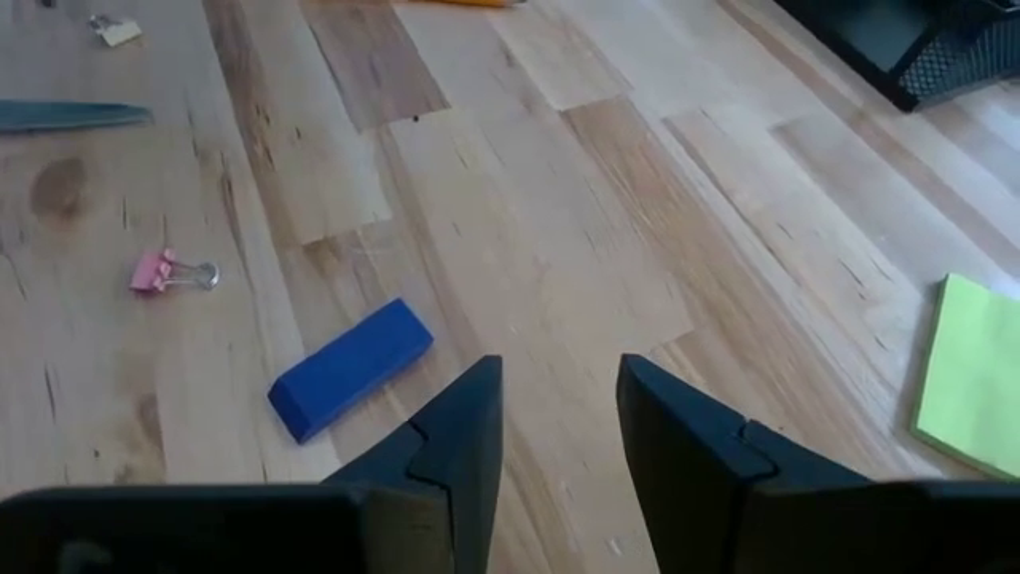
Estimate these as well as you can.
**To avoid crossing, the arm entering from the image's left edge should take which object, the small purple block at pixel [351, 370] or the pink binder clip?**
The pink binder clip.

**After spinning the image a half circle, would the pink binder clip lie left or right of centre?**
Right.

**If air were blown at the small purple block at pixel [351, 370] from the outside inward toward the photo's middle, which way would the small purple block at pixel [351, 370] be pushed, right or left?**
Right.

